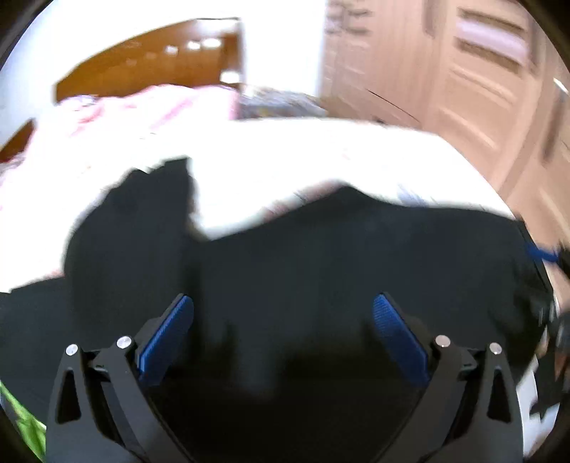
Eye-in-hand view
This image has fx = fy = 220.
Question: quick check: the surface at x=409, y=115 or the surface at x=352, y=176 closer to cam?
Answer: The surface at x=352, y=176.

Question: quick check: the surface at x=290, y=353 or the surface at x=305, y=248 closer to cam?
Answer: The surface at x=290, y=353.

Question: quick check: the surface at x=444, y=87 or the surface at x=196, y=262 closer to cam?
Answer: The surface at x=196, y=262.

